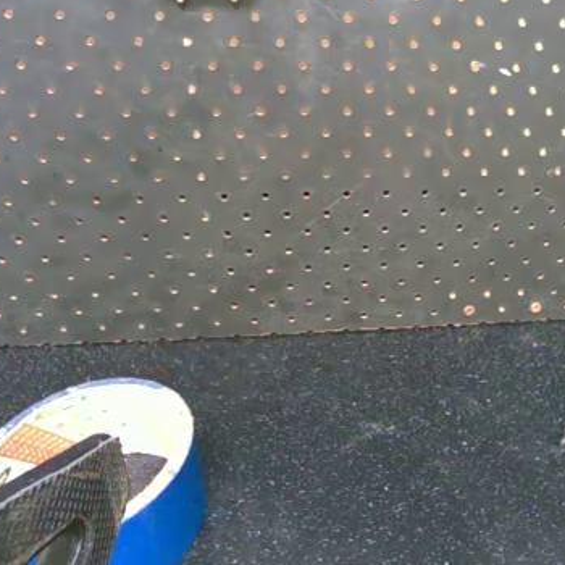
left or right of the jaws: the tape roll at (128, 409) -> Left.
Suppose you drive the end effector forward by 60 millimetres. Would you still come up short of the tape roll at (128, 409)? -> Yes.
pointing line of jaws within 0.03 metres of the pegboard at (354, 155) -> Yes.
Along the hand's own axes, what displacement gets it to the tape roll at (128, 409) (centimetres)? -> Left by 12.1 centimetres, down by 11.2 centimetres, forward by 13.0 centimetres.
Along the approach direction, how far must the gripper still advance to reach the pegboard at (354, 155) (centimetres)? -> 25.4 centimetres.
